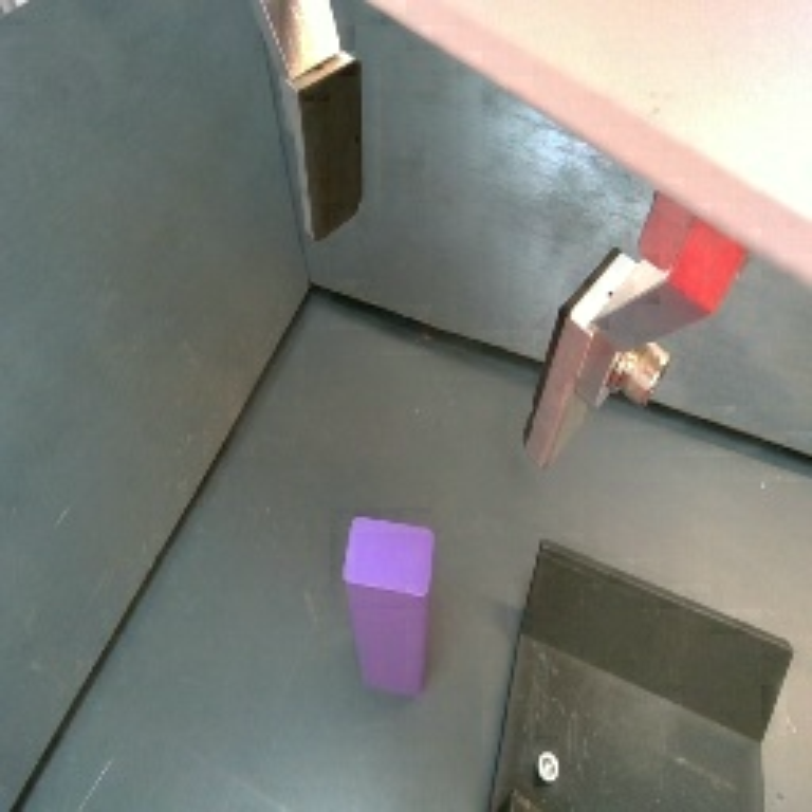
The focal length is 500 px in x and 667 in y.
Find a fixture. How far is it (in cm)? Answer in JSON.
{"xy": [651, 699], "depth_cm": 25.1}
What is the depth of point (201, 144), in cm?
34.5
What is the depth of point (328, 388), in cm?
36.0
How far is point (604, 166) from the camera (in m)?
0.34
